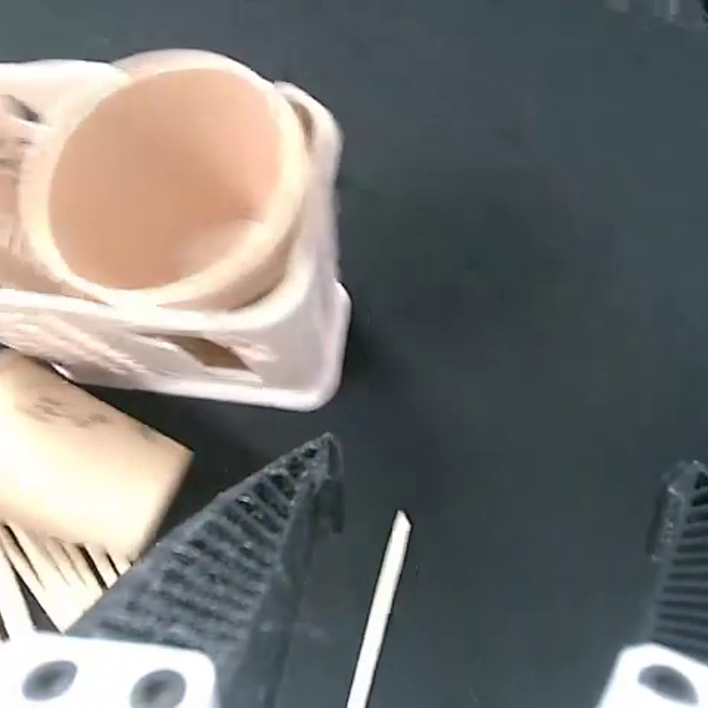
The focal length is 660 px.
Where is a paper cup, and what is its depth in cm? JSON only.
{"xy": [24, 449], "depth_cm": 26.5}
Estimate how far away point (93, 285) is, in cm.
18.2
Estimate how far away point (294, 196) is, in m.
0.179
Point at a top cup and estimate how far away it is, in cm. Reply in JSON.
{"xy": [164, 183], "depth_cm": 22.2}
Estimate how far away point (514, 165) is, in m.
0.364
